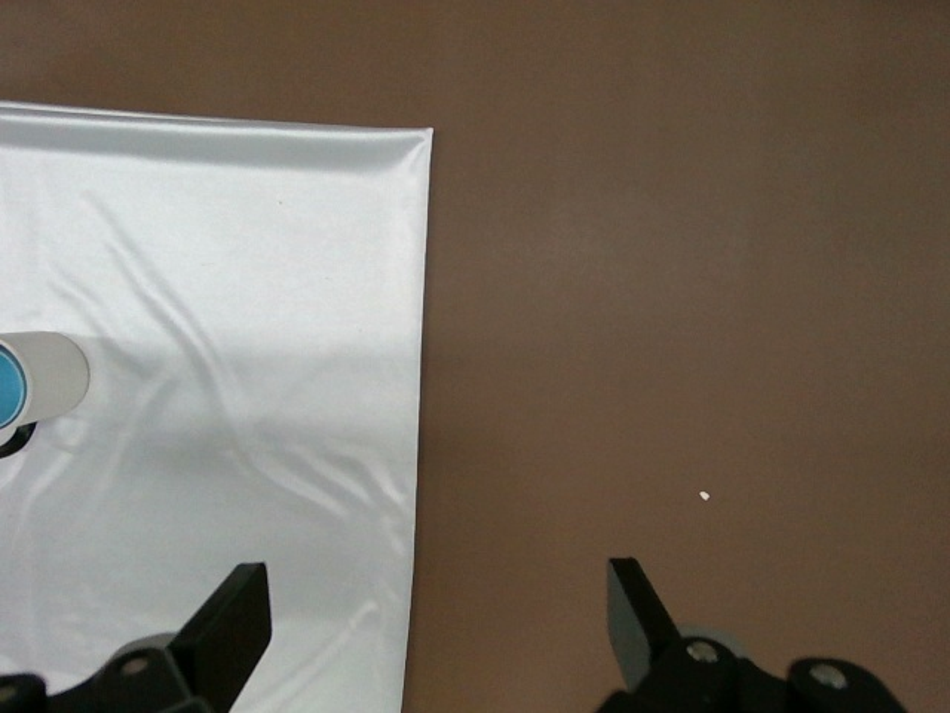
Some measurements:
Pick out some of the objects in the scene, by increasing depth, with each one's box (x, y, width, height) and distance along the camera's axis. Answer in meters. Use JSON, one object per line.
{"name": "white cup", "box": [0, 331, 89, 115], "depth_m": 0.539}
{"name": "white satin cloth", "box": [0, 104, 432, 609], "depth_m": 0.585}

